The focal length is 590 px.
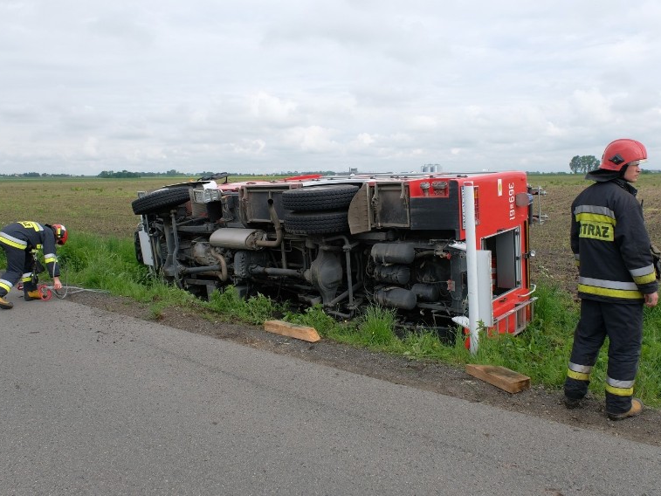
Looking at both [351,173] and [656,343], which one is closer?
[656,343]

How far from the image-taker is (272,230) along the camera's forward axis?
25.2 ft

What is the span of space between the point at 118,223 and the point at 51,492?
22862 millimetres

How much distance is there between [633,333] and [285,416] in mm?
2363

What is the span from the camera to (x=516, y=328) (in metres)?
6.63

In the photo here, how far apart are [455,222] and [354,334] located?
4.94 ft

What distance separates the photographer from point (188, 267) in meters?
8.80

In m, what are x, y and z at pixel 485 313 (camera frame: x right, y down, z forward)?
(1.47, 0.62, 5.57)

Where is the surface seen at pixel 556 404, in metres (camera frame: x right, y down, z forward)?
(1.55, 1.08, 4.05)

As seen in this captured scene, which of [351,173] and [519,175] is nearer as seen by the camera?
[519,175]

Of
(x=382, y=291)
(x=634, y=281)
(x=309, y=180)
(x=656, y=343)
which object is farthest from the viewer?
(x=309, y=180)

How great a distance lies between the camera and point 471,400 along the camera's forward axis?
13.6ft

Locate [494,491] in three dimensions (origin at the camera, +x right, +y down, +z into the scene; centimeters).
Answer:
(82, 122, 296)

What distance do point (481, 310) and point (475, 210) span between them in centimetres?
99

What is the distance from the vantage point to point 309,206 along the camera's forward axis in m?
6.27

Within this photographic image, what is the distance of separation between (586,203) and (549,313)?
3.43 metres

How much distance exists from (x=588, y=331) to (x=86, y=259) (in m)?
8.94

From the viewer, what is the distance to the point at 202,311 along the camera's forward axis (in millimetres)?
7107

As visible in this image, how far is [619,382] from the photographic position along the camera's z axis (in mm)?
3825

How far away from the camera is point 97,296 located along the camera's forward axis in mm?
8166

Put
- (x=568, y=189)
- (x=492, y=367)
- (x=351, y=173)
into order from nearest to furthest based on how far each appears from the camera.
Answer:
(x=492, y=367), (x=351, y=173), (x=568, y=189)

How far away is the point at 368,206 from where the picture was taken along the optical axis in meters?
6.23

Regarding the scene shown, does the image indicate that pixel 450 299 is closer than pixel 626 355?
No
